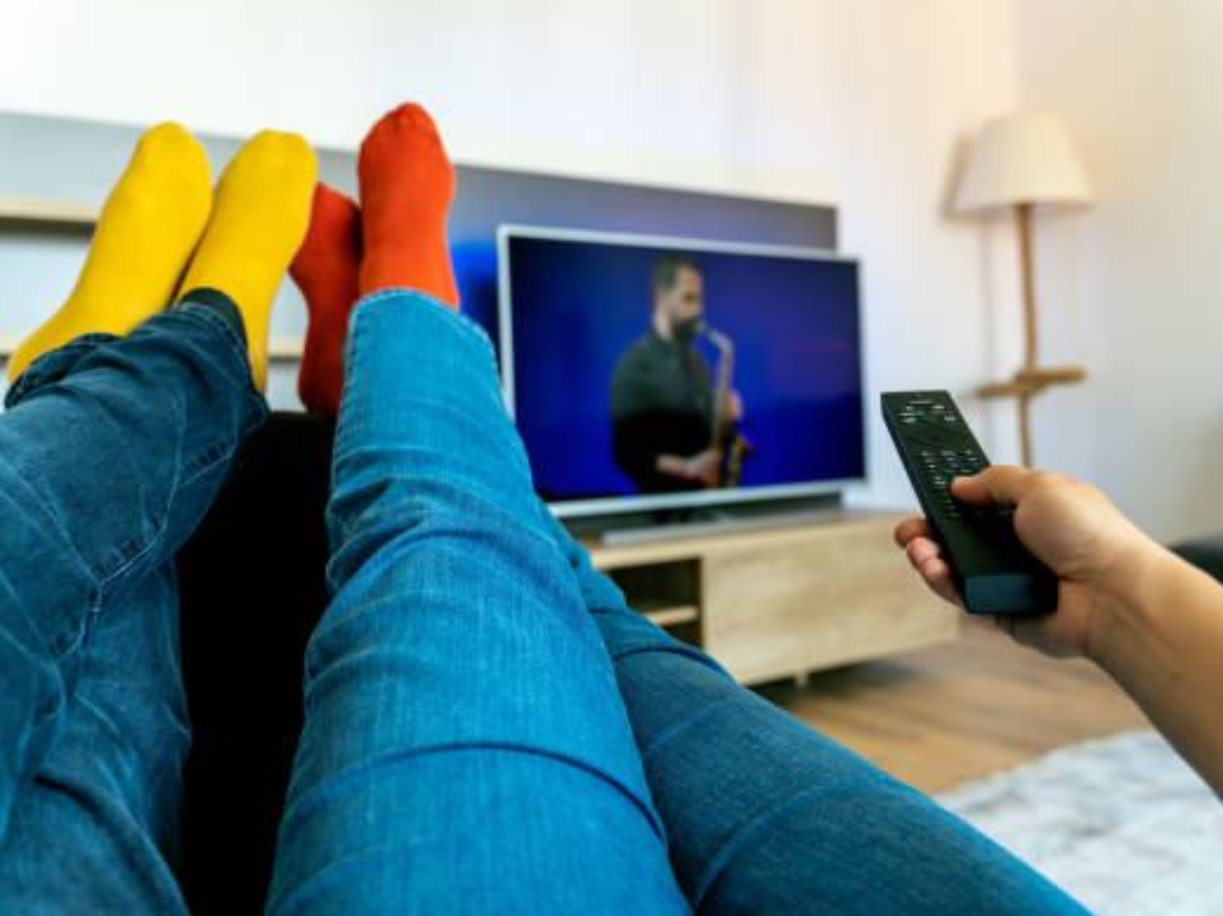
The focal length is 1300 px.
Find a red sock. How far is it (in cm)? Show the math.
Pixel: (326, 296)
Edge pixels: (319, 411), (334, 190)
Apparent size = sqrt((334 - 319)^2 + (411 - 190)^2) = 222 px
Physical size ≈ 18.9 cm
Depth = focal length * physical size / apparent size = 1300 * 18.9 / 222 = 110.7 cm
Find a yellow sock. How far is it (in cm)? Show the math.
Pixel: (256, 232)
Edge pixels: (256, 383), (277, 133)
Apparent size = sqrt((277 - 256)^2 + (383 - 133)^2) = 251 px
Physical size ≈ 19.6 cm
Depth = focal length * physical size / apparent size = 1300 * 19.6 / 251 = 101.5 cm
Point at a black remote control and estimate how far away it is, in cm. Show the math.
Pixel: (959, 522)
Edge pixels: (900, 393), (1023, 614)
Apparent size = sqrt((1023 - 900)^2 + (614 - 393)^2) = 253 px
Physical size ≈ 13.5 cm
Depth = focal length * physical size / apparent size = 1300 * 13.5 / 253 = 69.4 cm
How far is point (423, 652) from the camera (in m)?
0.536
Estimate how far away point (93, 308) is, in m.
0.907
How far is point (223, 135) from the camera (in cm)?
160.0
